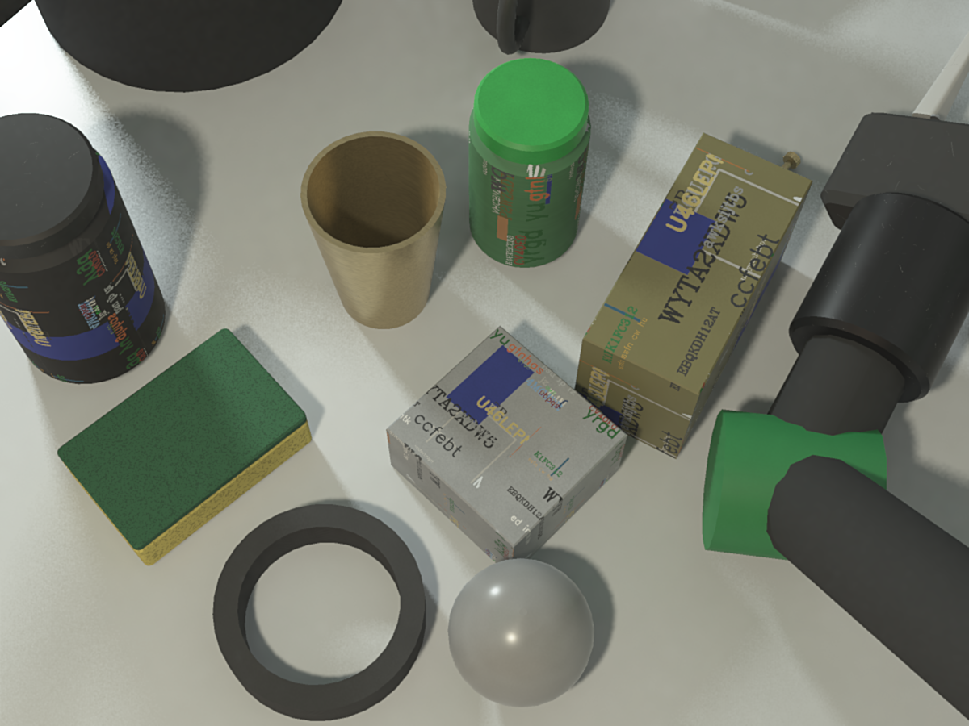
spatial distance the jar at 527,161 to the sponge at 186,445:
0.215 meters
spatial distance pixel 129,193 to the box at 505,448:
0.276 meters
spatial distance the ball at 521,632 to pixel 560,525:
0.096 meters
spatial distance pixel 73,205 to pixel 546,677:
0.292 meters
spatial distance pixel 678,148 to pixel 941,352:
0.215 meters
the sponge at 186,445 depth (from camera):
0.664 meters
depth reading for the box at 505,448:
0.647 meters
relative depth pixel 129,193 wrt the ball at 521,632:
0.175 meters
